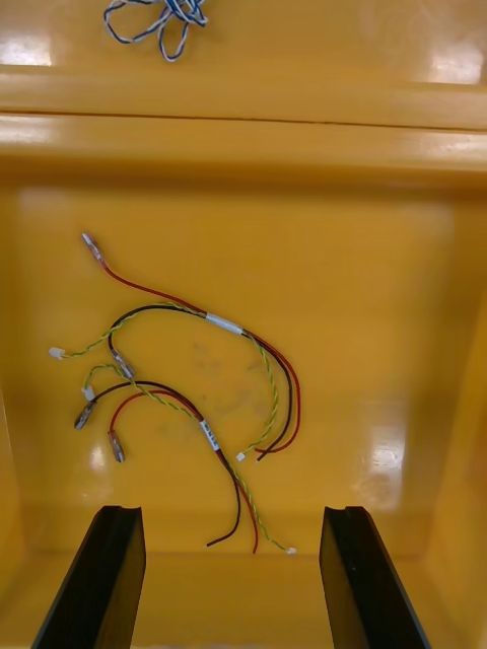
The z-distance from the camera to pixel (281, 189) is 22 cm.
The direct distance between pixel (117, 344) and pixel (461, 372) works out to 22 cm.
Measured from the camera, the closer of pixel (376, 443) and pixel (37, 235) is pixel (37, 235).
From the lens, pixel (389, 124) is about 15 cm away.
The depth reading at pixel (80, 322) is 24 cm.
